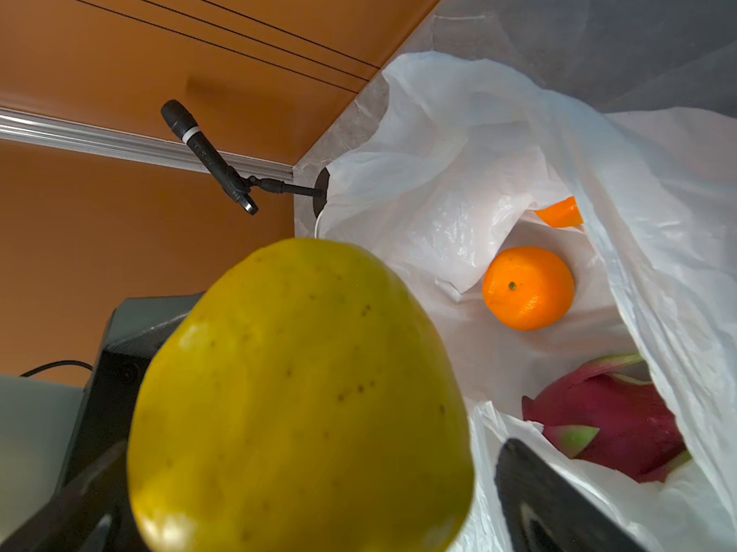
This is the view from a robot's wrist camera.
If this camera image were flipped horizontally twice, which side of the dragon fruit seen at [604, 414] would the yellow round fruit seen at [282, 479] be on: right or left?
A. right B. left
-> B
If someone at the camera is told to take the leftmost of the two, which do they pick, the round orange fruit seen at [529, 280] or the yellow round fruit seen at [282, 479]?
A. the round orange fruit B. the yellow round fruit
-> B
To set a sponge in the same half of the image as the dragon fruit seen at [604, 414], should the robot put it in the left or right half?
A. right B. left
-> A
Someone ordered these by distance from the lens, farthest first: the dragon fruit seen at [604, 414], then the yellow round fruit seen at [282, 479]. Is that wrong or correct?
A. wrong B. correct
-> B
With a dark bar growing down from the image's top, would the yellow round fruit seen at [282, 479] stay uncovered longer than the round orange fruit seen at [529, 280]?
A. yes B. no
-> A
